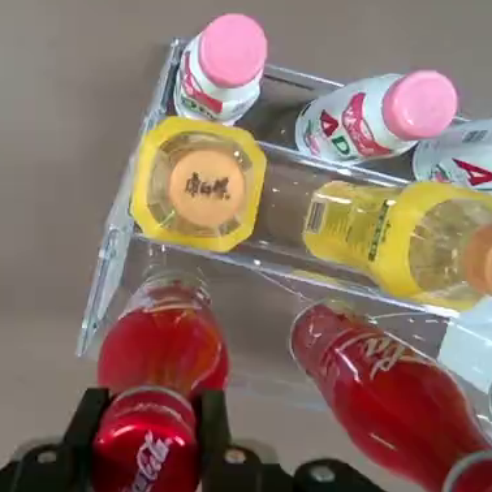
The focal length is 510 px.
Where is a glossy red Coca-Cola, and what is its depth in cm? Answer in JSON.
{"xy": [398, 406], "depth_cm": 19.7}
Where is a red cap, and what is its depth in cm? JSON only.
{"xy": [145, 469], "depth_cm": 12.1}
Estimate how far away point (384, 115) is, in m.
0.305
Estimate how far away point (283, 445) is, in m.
0.530
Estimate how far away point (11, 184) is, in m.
0.489
